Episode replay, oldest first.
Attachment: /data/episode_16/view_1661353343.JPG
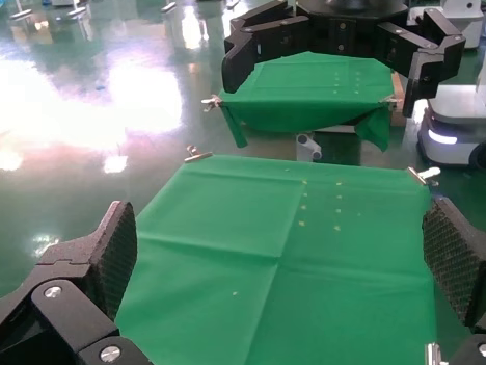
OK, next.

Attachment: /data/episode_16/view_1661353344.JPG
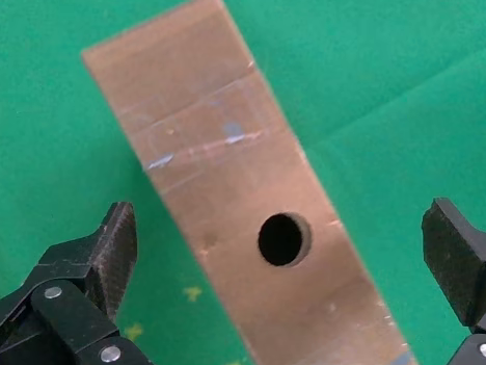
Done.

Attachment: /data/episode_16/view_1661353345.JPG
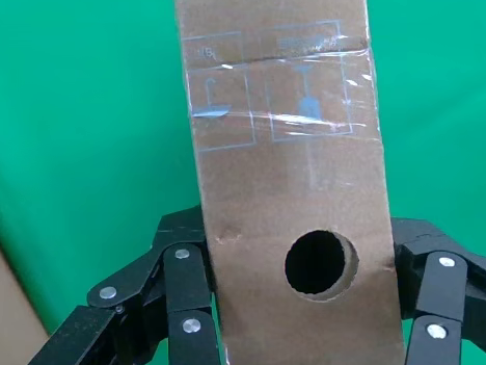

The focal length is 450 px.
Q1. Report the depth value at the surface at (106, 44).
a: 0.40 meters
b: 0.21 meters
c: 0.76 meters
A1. a: 0.40 meters

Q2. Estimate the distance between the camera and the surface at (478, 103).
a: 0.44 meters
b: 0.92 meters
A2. a: 0.44 meters

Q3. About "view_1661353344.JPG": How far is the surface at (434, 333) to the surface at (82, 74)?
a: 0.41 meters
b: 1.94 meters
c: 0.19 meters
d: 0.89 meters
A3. a: 0.41 meters

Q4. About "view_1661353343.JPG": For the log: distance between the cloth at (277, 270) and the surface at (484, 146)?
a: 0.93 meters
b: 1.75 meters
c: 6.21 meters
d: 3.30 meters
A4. b: 1.75 meters

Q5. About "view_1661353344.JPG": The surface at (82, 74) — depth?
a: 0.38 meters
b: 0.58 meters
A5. a: 0.38 meters

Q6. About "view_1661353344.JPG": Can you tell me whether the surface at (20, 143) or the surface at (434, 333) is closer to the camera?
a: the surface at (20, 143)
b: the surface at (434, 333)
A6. a: the surface at (20, 143)

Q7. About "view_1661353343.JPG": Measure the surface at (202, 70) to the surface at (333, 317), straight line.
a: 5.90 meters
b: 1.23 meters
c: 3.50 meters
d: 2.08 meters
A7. c: 3.50 meters

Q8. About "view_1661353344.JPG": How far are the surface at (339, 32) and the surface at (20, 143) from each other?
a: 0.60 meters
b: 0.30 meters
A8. b: 0.30 meters

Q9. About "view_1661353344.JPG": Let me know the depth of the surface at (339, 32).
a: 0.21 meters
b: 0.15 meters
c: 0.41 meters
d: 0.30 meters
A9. c: 0.41 meters

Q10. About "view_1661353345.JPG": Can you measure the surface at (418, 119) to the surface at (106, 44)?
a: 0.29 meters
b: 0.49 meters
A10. a: 0.29 meters

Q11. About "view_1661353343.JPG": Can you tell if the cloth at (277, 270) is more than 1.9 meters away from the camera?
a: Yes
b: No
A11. b: No

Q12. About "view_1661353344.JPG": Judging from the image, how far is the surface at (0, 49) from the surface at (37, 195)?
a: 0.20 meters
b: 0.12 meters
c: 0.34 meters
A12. b: 0.12 meters

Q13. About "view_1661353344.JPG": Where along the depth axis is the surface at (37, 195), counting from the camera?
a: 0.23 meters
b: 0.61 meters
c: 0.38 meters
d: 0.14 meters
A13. c: 0.38 meters

